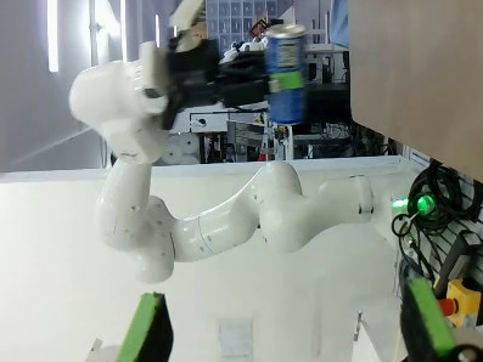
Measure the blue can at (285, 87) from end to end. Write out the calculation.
Actual span ≈ 13.6 cm
Endpoints: (284, 24), (286, 124)
Span in the image = √((286 − 284)² + (124 − 24)²) = 100 px
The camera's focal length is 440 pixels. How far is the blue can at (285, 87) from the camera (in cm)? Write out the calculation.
Distance from the camera = focal length × actual span ÷ span in the image = 440 × 13.6 ÷ 100 = 59.8 cm
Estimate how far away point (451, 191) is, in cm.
82.5
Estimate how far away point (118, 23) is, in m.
4.397
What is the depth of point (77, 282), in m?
2.027
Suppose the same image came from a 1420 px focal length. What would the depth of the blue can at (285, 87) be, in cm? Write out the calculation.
Distance from the camera = focal length × actual span ÷ span in the image = 1420 × 13.6 ÷ 100 = 193.1 cm
